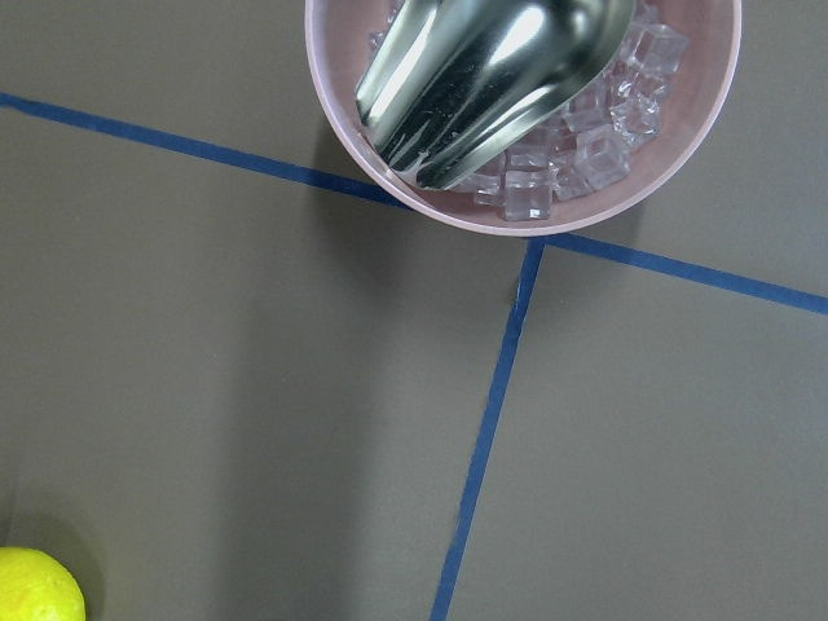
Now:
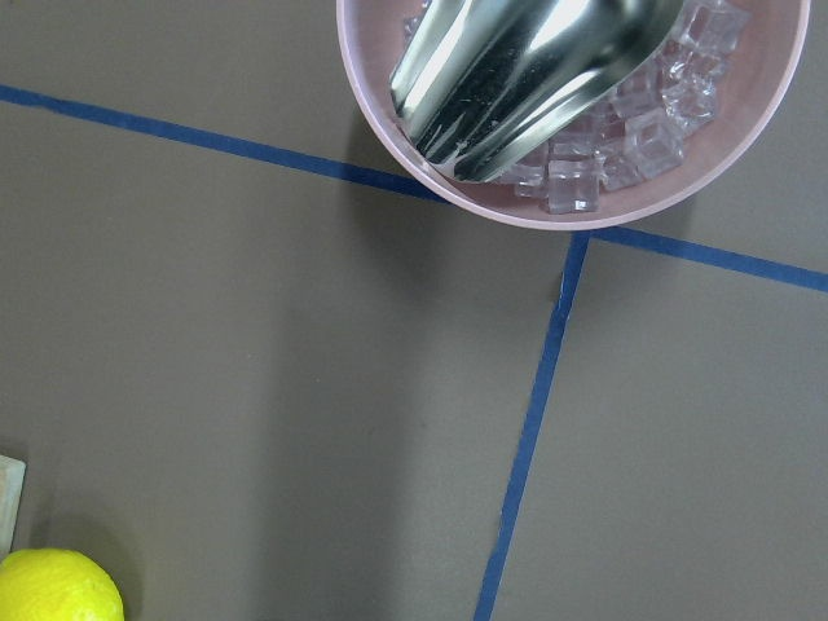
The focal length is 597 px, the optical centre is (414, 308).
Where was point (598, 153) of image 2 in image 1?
[551, 165]
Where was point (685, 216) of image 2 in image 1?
[632, 225]
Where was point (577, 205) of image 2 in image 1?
[532, 213]
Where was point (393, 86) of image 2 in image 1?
[359, 96]
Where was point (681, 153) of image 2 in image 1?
[627, 166]
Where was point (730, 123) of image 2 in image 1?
[671, 139]
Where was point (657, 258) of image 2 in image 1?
[608, 264]
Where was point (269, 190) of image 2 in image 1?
[237, 194]
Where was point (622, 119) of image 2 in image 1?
[574, 133]
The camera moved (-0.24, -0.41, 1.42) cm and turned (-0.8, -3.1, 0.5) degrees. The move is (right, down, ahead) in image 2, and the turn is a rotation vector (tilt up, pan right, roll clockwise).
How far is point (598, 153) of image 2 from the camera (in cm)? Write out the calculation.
Same point in image 1: (551, 165)
Lens distortion: small
Corrected for the turn = (551, 165) rotated by (0.8, 3.1, -0.5) degrees = (585, 153)
Shift in x = 585 - 598 = -13 px
Pixels from centre = 585 - 414 = 171 px
Depth = (focal length * move right - pixels from centre * move ahead) / shift = (597 * (-0.24) - 171 * 1.42) / (-13) = (-143.28 - 242.82) / (-13) = -386.1 / (-13) = 29.7 cm
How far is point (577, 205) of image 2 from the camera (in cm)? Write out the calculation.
Same point in image 1: (532, 213)
Lens distortion: small
Corrected for the turn = (532, 213) rotated by (0.8, 3.1, -0.5) degrees = (565, 202)
Shift in x = 565 - 577 = -12 px
Pixels from centre = 565 - 414 = 151 px
Depth = (focal length * move right - pixels from centre * move ahead) / shift = (597 * (-0.24) - 151 * 1.42) / (-12) = (-143.28 - 214.42) / (-12) = -357.7 / (-12) = 29.8 cm
